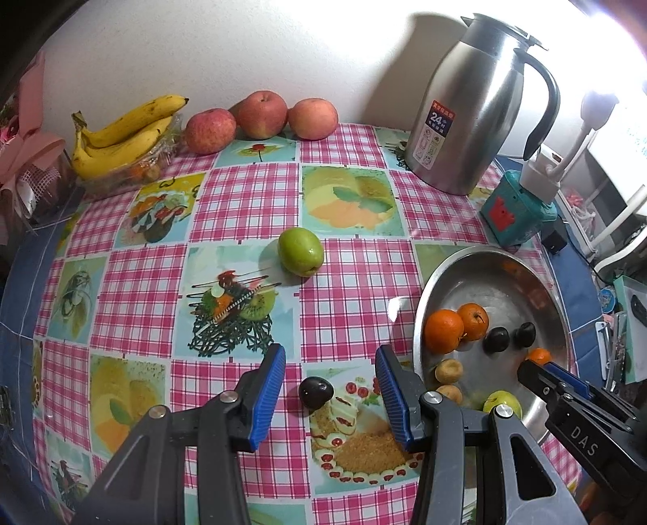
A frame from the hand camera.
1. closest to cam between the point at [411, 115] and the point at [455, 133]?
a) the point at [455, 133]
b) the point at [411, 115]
a) the point at [455, 133]
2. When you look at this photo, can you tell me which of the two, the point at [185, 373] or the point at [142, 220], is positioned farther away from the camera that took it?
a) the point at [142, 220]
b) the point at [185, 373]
a) the point at [142, 220]
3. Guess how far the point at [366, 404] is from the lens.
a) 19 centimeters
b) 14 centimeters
a) 19 centimeters
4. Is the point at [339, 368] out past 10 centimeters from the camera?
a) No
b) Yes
b) Yes
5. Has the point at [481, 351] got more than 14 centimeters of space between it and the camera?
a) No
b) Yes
b) Yes
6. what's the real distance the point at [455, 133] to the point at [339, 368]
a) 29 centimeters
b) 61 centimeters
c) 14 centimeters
a) 29 centimeters
